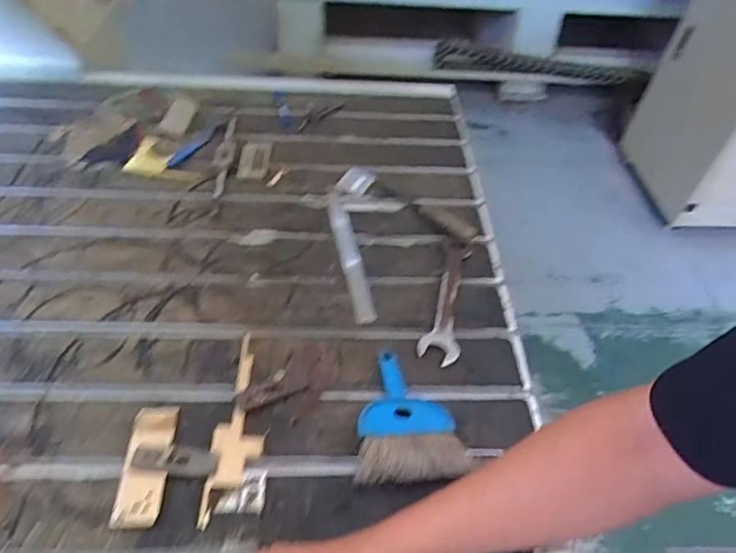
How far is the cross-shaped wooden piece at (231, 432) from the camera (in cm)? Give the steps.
Edge pixels: (248, 333), (199, 529)
Real size across the line of sight ≈ 25.7 cm
Size in the image = √((248 - 199)² + (529 - 333)²) = 202 px
Focal length ≈ 510 px
Depth = focal length × real size / size in the image = 510 × 25.7 / 202 = 64.9 cm
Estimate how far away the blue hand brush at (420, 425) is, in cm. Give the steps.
Edge pixels: (393, 353), (393, 483)
Real size across the line of sight ≈ 16.5 cm
Size in the image = 483 - 353 = 130 px
Depth = focal length × real size / size in the image = 510 × 16.5 / 130 = 64.7 cm
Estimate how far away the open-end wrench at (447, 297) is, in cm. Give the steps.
Edge pixels: (453, 242), (420, 357)
Real size across the line of sight ≈ 18.8 cm
Size in the image = √((453 - 420)² + (357 - 242)²) = 120 px
Depth = focal length × real size / size in the image = 510 × 18.8 / 120 = 79.9 cm
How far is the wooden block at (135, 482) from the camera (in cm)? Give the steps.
Edge pixels: (161, 406), (131, 529)
Real size across the line of sight ≈ 14.9 cm
Size in the image = √((161 - 131)² + (529 - 406)²) = 127 px
Depth = focal length × real size / size in the image = 510 × 14.9 / 127 = 59.8 cm
